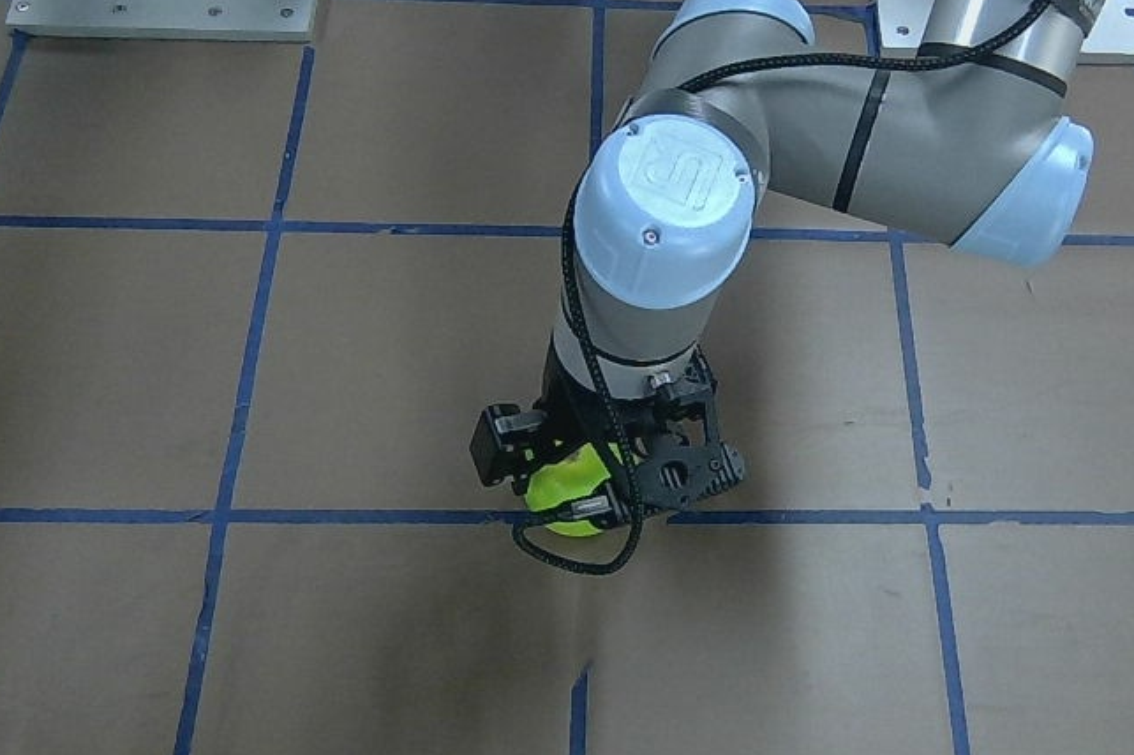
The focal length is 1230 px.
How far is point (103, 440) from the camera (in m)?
0.864
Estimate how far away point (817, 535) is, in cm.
85.9
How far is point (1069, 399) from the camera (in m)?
0.914
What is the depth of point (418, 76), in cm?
103.7
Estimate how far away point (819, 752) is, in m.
0.779
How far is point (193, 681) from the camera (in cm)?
78.3
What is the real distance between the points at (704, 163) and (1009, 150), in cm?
15.1
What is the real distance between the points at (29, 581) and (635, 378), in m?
0.468
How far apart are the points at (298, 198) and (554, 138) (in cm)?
20.9
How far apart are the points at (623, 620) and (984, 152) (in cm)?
40.9
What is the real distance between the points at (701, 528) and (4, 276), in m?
0.559
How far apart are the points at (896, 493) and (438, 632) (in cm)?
32.9
